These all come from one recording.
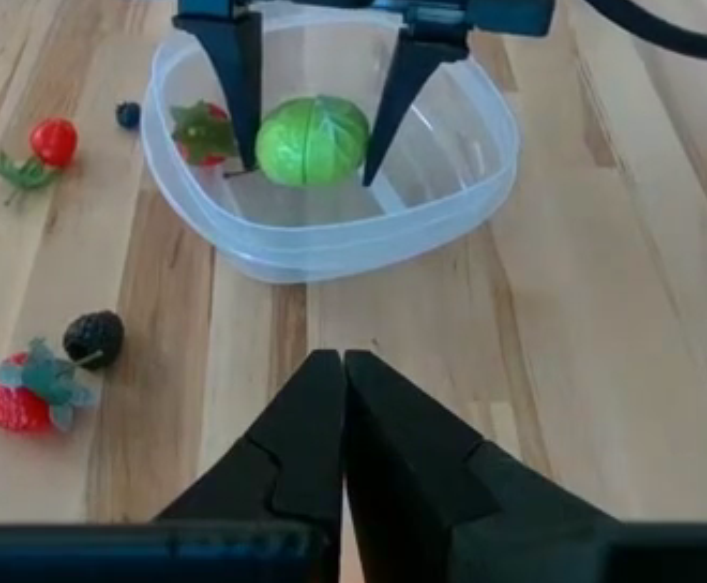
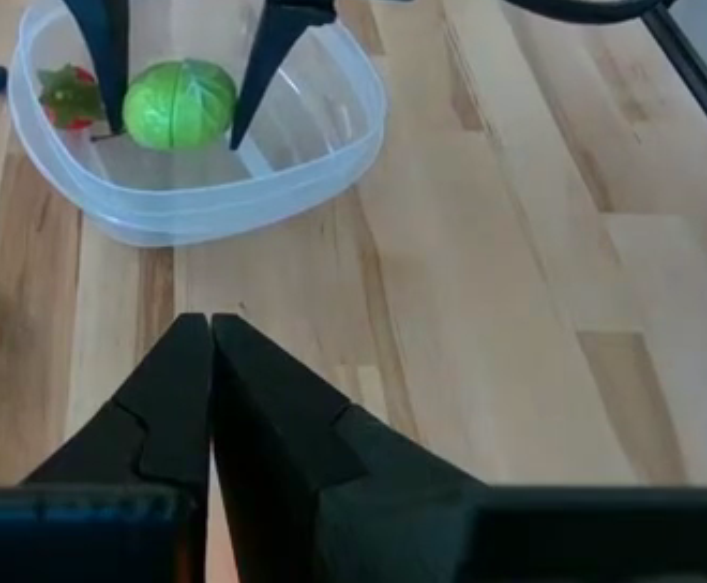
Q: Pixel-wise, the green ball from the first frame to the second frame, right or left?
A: Left
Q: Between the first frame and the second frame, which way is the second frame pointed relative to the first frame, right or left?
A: Right
